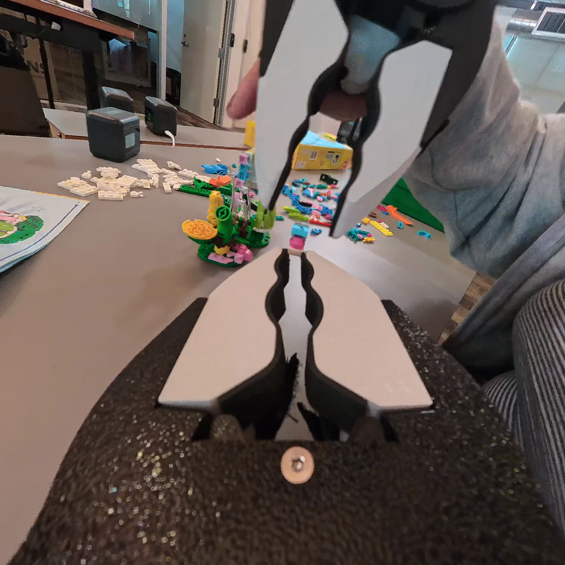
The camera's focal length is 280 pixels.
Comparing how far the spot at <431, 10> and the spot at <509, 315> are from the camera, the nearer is the spot at <431, 10>.
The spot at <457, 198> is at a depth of 27 cm.
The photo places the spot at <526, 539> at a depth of 4 cm.
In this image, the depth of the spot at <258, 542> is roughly 4 cm.
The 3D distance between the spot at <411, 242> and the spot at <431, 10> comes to 41 cm.
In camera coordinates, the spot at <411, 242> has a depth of 48 cm.
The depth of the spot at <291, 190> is 52 cm.
